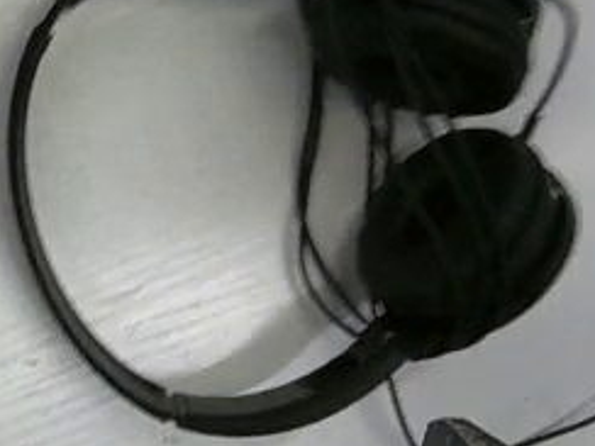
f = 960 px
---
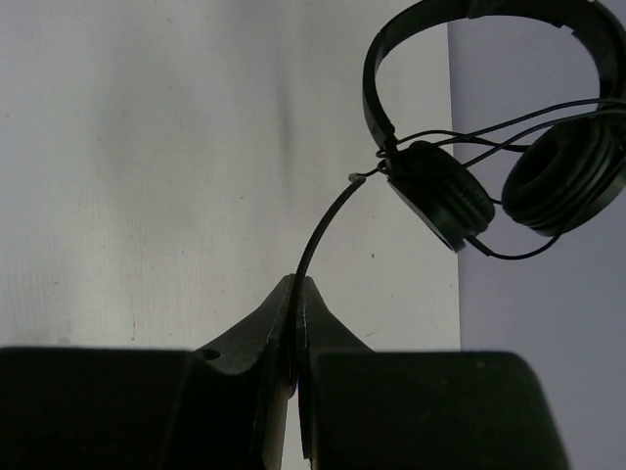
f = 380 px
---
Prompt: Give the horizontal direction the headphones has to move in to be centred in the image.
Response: Left

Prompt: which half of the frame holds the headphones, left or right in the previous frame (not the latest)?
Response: Right

